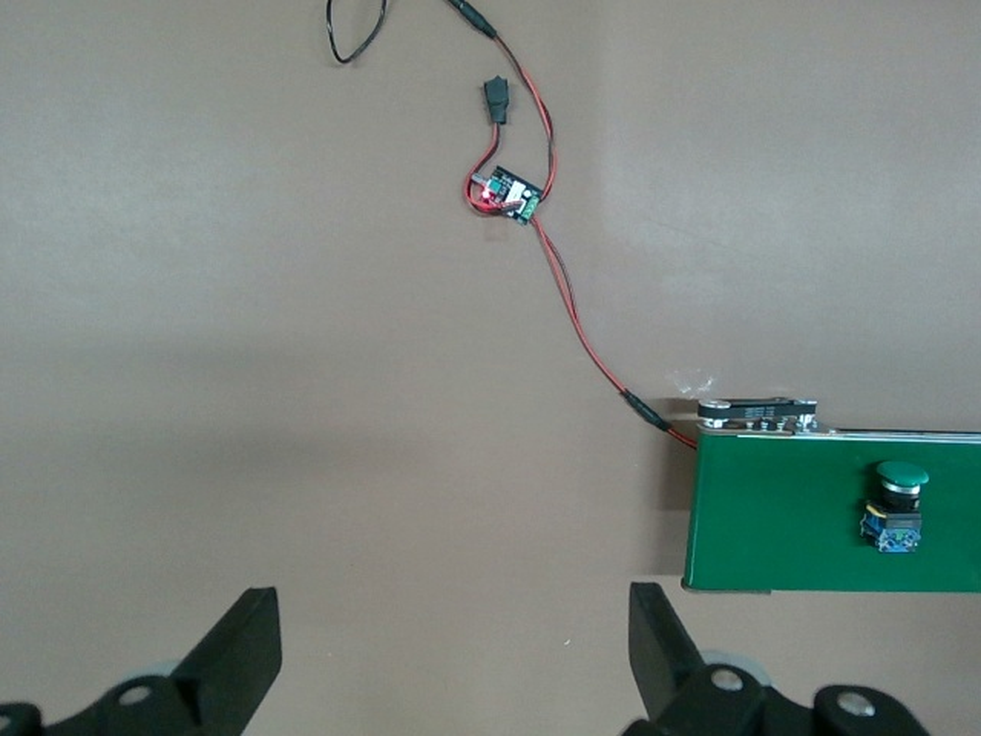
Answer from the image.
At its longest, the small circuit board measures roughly 2 in.
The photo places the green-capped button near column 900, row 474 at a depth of 21 in.
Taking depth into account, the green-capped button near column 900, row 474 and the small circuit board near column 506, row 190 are 17 in apart.
